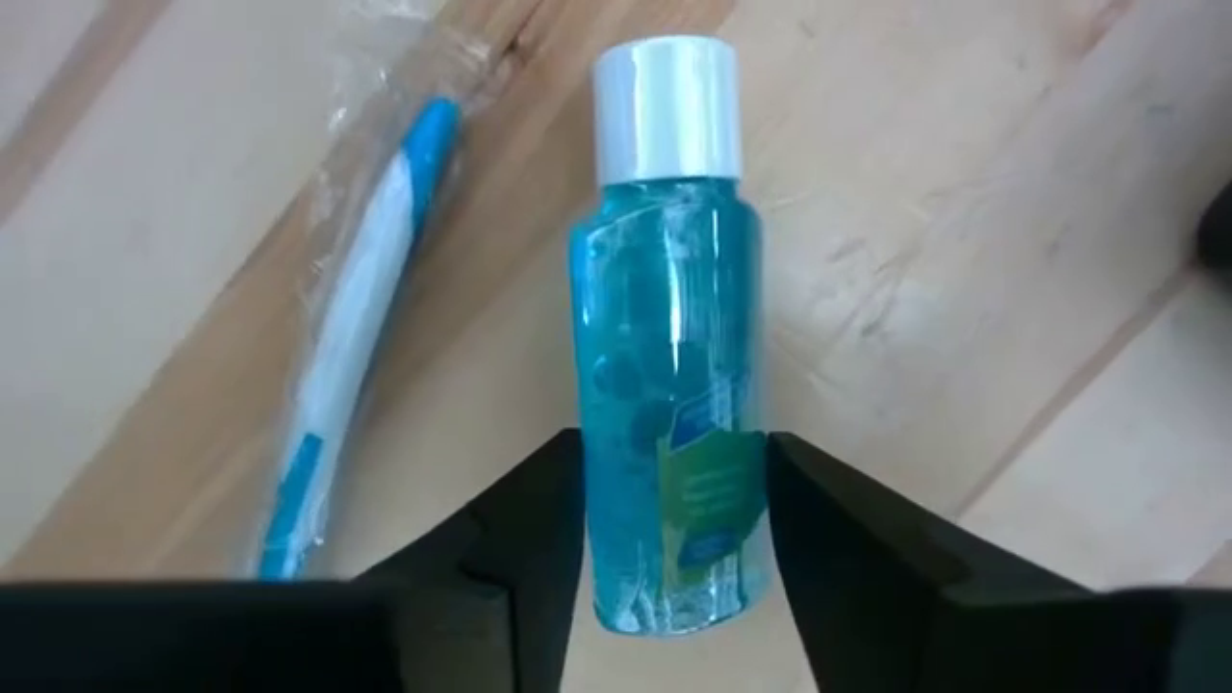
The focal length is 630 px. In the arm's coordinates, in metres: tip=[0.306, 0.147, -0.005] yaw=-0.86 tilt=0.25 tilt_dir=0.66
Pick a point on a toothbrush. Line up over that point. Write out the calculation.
Toothbrush: pixel (328, 393)
Where the gripper would land: (677, 455)
Error right in the image ≈ -0.060 m
Error up in the image ≈ 0.012 m
Image right, in the arm's axes = (cos(yaw), sin(yaw)) = (cos(-0.86), sin(-0.86)) = (0.652, -0.758)
Image up, in the arm's axes = (-sin(yaw), cos(yaw)) = (0.758, 0.652)
Move = error right · image right + error up · image up = -0.060 · (0.652, -0.758) + 0.012 · (0.758, 0.652) = (-0.030, 0.053) m
Goal = tip + move = (0.306, 0.147) + (-0.030, 0.053) = (0.276, 0.200) m
Length of the move = √((-0.030)² + 0.053²) = 0.061 m
Lined up before the move (within 0.02 m)? 0.061 ≥ 0.02, so no
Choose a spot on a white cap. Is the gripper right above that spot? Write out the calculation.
White cap: pixel (665, 77)
Where the gripper would land: (677, 455)
Error right in the image ≈ -0.004 m
Error up in the image ≈ 0.059 m
Image right, in the arm's axes = (cos(yaw), sin(yaw)) = (cos(-0.86), sin(-0.86)) = (0.652, -0.758)
Image up, in the arm's axes = (-sin(yaw), cos(yaw)) = (0.758, 0.652)
Move = error right · image right + error up · image up = -0.004 · (0.652, -0.758) + 0.059 · (0.758, 0.652) = (0.042, 0.042) m
Goal = tip + move = (0.306, 0.147) + (0.042, 0.042) = (0.348, 0.189) m
Length of the move = √(0.042² + 0.042²) = 0.059 m
Lined up (within 0.02 m)? 0.059 ≥ 0.02, so no
